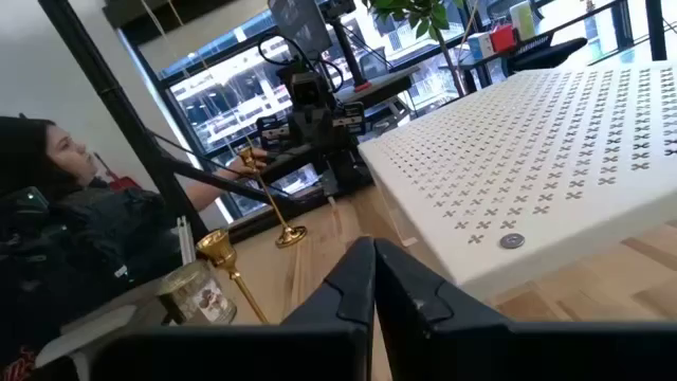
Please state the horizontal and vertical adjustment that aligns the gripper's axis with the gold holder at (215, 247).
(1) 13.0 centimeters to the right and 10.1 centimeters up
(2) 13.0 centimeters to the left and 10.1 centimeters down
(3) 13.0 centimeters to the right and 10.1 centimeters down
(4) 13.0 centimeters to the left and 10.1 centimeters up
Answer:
2
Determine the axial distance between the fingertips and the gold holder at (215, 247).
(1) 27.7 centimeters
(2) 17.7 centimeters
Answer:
2
